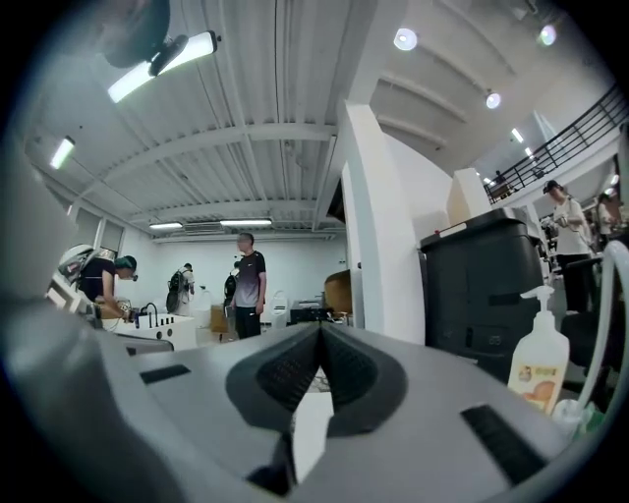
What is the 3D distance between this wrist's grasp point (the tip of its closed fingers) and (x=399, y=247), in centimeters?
69.7

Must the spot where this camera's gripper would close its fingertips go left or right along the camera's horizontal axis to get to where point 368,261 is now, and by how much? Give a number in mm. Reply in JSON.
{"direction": "right", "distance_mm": 264}

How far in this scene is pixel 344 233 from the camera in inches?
170.91

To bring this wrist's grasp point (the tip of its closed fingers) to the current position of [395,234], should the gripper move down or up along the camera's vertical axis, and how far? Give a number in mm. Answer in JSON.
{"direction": "up", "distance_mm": 125}

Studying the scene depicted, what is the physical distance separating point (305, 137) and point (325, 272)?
3.378 meters

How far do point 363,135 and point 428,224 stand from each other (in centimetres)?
171.0

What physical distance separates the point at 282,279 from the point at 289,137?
11.075ft

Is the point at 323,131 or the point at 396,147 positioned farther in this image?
the point at 396,147

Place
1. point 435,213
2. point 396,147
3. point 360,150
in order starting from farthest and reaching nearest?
point 396,147 → point 435,213 → point 360,150

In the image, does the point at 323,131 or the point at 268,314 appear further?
the point at 268,314

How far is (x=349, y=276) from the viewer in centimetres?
176.8

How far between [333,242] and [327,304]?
9.022 ft

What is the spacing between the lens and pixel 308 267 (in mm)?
4138

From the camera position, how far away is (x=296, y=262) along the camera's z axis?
412.5cm

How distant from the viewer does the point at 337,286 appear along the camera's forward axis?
1.818m

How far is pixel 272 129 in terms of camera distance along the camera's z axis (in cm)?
137.5

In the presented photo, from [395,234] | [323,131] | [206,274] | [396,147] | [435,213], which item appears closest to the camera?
[395,234]

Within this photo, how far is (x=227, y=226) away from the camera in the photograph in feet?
12.141

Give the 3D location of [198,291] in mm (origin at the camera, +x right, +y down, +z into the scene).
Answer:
(-3311, 1157, 3274)

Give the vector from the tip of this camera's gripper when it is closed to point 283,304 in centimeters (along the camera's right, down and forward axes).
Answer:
(-97.1, 143.9, 367.8)

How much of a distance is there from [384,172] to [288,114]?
4.622 feet

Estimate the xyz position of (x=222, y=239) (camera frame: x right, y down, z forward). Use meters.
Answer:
(-2.725, -0.269, 3.707)

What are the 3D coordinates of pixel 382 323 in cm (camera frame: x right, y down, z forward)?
(28.4, 33.9, 59.7)

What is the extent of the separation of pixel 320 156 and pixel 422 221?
176.7 cm

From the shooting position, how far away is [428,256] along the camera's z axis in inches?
26.69

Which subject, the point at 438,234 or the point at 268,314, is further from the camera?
the point at 268,314

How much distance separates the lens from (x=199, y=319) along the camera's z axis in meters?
2.769
